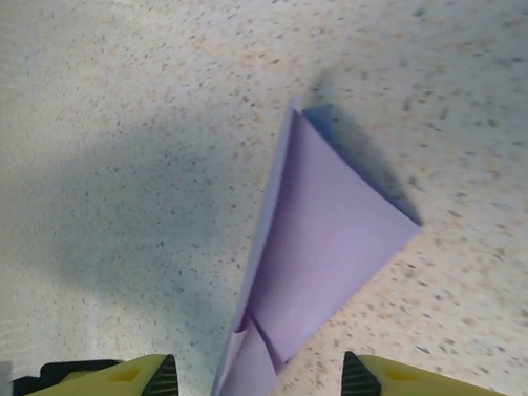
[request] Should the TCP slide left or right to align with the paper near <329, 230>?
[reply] To bring the tool in line with the paper near <329, 230>, nudge it right.
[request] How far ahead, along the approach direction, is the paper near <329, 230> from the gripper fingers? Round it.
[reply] Along the gripper's pointing direction, the paper near <329, 230> lies ahead of the fingertips by 4in.
